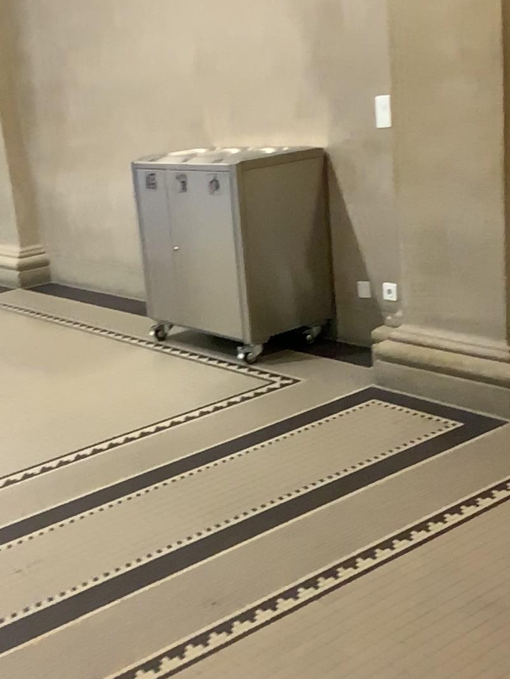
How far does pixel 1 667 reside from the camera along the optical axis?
2.62 m

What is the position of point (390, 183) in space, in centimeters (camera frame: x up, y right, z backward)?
(68, 58, -448)

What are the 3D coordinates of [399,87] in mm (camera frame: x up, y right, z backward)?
(1045, 598, -4279)

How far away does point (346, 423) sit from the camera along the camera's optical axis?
4.19 m

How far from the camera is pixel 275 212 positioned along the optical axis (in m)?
4.94

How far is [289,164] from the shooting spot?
4933 mm

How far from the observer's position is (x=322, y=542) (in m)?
3.19

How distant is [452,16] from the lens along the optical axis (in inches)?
158

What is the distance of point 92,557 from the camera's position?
3187 mm

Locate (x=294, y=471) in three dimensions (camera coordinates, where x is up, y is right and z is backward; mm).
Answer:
(-483, 142, -3749)

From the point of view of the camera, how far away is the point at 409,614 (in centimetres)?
274

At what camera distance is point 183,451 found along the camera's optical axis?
3993mm
